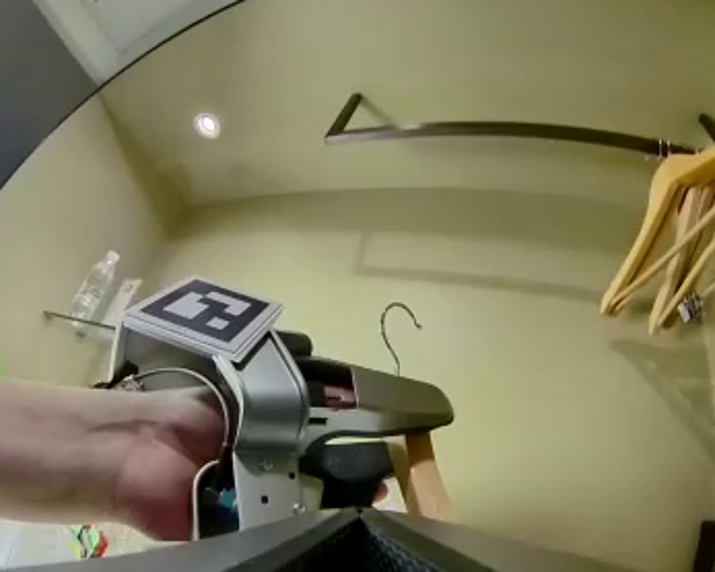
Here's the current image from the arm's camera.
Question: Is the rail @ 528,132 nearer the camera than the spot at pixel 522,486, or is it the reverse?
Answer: spot at pixel 522,486

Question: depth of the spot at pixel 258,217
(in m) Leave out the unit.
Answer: 1.018

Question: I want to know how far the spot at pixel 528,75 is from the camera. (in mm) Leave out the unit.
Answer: 562

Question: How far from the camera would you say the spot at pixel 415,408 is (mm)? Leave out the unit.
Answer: 150

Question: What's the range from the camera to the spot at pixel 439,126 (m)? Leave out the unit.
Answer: 0.538

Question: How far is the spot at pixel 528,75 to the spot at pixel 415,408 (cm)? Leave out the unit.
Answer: 72.9

